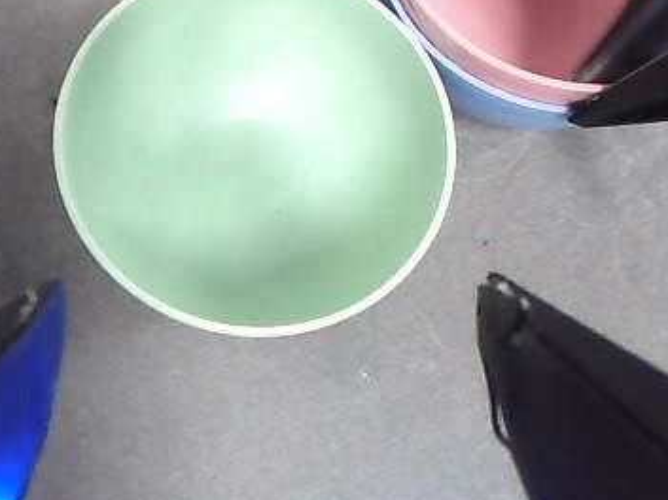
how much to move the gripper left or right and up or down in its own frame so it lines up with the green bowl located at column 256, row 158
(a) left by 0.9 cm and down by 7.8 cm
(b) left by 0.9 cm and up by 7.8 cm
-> a
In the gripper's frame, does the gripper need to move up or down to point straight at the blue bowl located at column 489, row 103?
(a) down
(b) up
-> a
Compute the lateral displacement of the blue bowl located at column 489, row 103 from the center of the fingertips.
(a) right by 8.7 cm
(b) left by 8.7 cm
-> a
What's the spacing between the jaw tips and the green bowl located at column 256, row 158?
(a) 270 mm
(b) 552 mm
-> a
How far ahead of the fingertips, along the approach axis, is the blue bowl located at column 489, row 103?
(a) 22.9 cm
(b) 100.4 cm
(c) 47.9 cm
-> a
